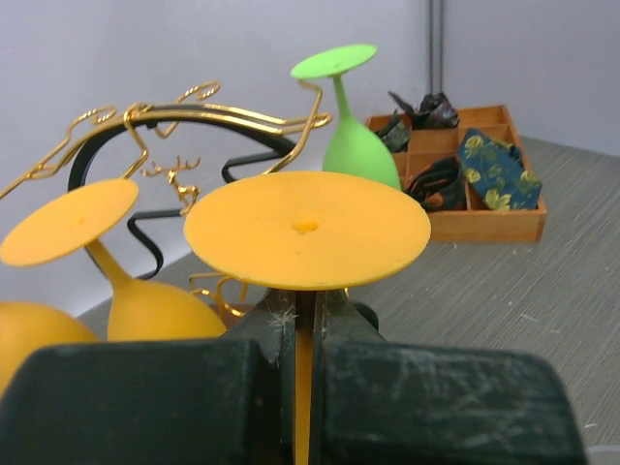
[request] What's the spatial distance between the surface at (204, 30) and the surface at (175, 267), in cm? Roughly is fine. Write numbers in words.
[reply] Thirty-five centimetres.
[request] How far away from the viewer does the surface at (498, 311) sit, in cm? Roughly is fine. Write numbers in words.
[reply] Forty-two centimetres.
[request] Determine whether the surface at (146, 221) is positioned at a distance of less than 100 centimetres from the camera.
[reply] Yes.
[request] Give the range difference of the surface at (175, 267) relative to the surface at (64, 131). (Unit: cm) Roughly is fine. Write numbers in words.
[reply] Twelve centimetres.
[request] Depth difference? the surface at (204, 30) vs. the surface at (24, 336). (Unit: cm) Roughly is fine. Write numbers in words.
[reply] Twenty-nine centimetres.
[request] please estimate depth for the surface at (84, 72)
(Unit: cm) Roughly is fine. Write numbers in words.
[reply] Forty-seven centimetres.
